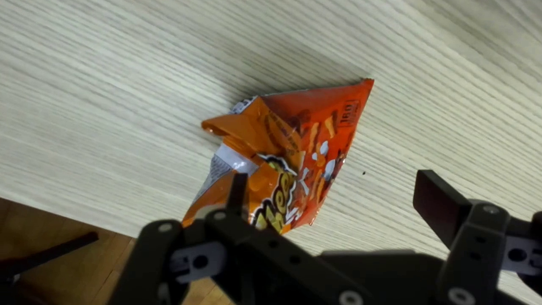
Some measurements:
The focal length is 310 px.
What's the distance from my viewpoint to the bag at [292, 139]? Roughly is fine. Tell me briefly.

Maybe 156 mm.

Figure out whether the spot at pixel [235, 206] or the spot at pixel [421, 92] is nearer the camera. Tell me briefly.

Looks like the spot at pixel [235, 206].

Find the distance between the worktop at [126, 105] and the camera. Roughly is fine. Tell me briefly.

Estimated at 195 mm.

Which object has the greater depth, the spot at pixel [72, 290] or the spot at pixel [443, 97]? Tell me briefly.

The spot at pixel [72, 290], by depth.

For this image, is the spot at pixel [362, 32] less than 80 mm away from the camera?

No.

